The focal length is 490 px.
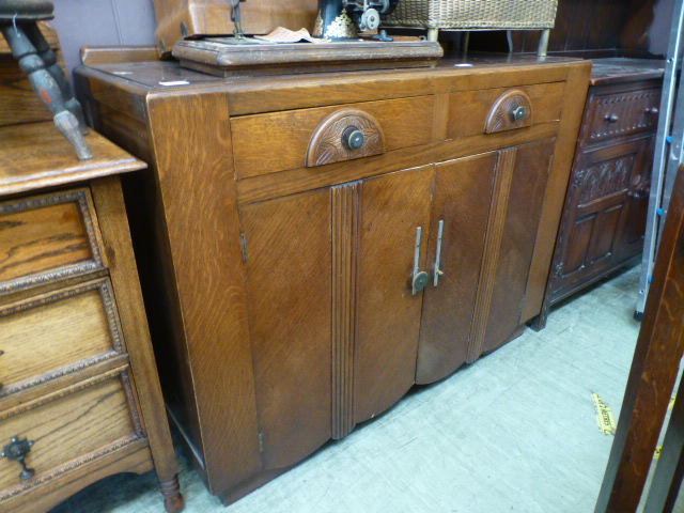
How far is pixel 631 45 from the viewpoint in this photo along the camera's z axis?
239 centimetres

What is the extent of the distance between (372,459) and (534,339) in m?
0.84

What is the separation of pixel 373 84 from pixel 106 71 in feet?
1.83

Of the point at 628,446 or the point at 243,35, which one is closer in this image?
the point at 628,446

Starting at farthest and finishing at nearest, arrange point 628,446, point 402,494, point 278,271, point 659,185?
1. point 659,185
2. point 402,494
3. point 278,271
4. point 628,446

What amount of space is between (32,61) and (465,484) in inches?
51.0

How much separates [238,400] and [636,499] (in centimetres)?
73

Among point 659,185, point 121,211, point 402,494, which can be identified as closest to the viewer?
point 121,211

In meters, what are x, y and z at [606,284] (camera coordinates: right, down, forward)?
(1.19, 0.13, 2.20)

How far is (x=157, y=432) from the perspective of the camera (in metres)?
1.04

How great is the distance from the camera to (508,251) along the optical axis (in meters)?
1.51

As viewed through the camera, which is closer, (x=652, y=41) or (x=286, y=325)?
(x=286, y=325)

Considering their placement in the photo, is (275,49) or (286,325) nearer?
(275,49)

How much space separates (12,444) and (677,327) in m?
1.07

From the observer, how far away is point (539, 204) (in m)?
1.52

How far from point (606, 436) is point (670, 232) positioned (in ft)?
3.45

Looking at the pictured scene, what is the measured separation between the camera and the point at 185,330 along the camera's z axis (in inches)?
35.7

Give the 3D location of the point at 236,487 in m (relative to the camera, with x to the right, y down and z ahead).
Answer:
(-0.26, 0.57, 1.20)

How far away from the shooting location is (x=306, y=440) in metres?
1.24

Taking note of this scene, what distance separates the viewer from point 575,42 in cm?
219

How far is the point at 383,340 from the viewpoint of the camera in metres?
1.28

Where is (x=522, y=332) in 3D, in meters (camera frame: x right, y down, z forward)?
(0.68, 0.29, 1.84)

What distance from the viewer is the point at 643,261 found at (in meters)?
1.85
